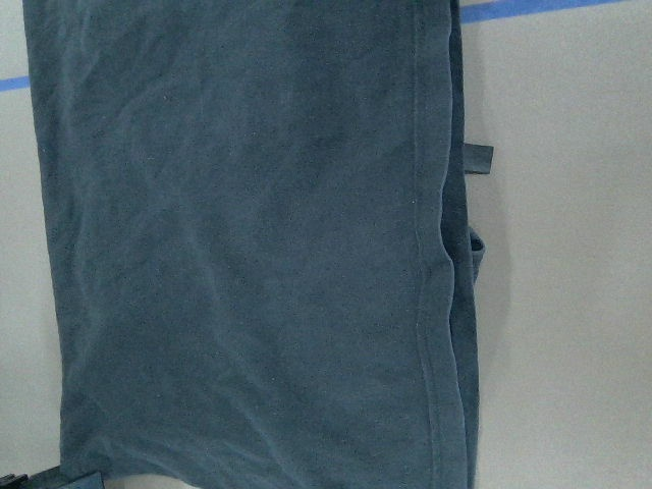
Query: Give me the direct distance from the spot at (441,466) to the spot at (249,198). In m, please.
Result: Close to 0.220 m.
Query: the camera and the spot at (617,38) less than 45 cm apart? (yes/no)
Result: yes
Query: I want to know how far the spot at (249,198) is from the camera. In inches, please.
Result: Maybe 13.2 in.
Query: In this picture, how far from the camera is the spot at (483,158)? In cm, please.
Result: Roughly 28.2 cm.
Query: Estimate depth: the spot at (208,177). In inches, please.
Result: 13.6 in, roughly.
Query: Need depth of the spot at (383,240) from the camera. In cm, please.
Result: 29.9 cm, roughly.
